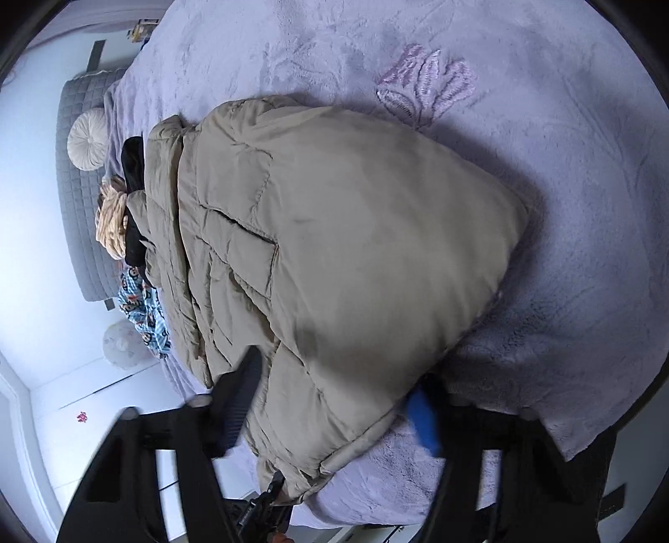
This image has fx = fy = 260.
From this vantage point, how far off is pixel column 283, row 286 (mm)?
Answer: 123 mm
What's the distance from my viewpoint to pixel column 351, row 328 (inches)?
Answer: 3.8 in
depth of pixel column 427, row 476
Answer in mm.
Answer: 117 mm
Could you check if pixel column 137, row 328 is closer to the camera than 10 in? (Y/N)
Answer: N
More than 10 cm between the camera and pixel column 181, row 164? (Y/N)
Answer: Y
